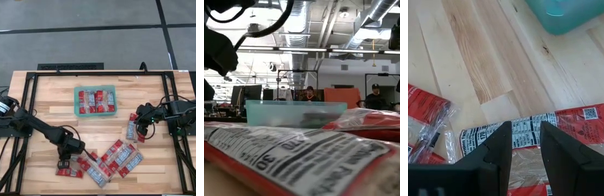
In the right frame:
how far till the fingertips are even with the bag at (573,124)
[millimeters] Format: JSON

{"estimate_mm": 58}

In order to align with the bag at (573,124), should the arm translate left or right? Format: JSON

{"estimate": "right"}

